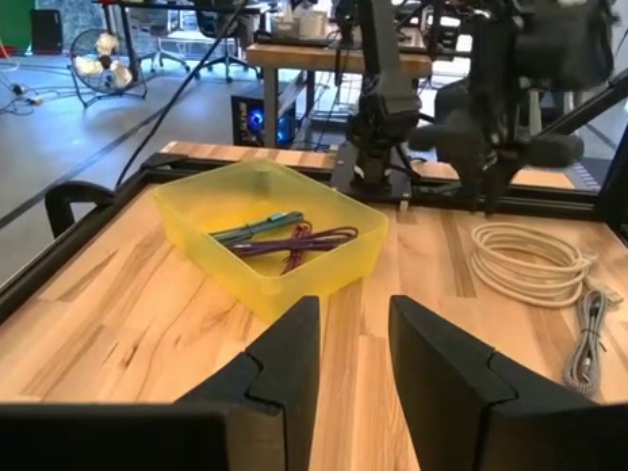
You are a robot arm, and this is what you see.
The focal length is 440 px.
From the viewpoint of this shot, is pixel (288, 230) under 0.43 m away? No
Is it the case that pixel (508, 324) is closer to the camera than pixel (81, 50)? Yes
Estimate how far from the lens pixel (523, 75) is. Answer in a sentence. Pixel (523, 75) has a depth from the camera of 0.419 m.
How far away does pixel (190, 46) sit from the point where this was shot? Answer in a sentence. Relative to the camera, pixel (190, 46) sits at a depth of 4.675 m.
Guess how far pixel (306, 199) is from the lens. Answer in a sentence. The camera is separated from pixel (306, 199) by 0.627 m.
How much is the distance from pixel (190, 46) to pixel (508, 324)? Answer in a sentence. Pixel (508, 324) lies at a distance from pixel (190, 46) of about 4.941 m.
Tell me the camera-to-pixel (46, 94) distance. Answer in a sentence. The range from the camera to pixel (46, 94) is 4.137 m.
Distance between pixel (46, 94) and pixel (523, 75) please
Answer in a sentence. The straight-line distance between pixel (46, 94) and pixel (523, 75) is 4.755 m.
